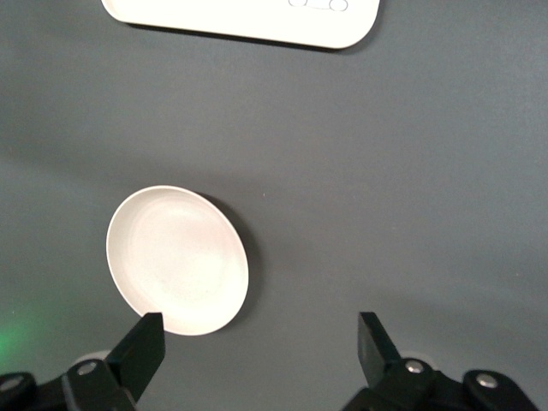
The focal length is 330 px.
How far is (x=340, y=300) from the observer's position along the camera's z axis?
394 mm

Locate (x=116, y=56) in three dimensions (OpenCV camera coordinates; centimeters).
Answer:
(-19.0, -17.8, 39.0)

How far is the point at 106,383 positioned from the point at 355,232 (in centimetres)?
30.7

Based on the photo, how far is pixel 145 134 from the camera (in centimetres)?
40.6

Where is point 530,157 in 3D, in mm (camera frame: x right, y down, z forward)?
(240, -47, 310)

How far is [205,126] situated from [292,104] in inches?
4.11

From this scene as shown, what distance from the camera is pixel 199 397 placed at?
0.489 m

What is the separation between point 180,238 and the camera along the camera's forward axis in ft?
1.389

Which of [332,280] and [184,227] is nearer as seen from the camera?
[332,280]

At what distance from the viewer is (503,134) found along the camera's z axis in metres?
0.311

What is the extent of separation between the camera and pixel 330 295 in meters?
0.396

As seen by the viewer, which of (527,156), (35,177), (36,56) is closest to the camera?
(527,156)

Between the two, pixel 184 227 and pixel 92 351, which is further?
pixel 92 351

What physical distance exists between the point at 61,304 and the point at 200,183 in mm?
324

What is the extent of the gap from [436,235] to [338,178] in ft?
0.391

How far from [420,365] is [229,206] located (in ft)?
1.049

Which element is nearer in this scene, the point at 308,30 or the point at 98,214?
the point at 308,30

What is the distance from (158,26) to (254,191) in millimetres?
212

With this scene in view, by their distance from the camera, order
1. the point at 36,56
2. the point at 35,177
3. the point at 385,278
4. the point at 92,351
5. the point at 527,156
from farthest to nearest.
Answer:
the point at 92,351 → the point at 35,177 → the point at 36,56 → the point at 385,278 → the point at 527,156

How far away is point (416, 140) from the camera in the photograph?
0.332 m

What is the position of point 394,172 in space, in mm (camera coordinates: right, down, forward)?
(123, -36, 344)

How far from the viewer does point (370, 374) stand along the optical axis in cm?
12.7

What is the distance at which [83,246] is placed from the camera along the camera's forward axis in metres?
0.474
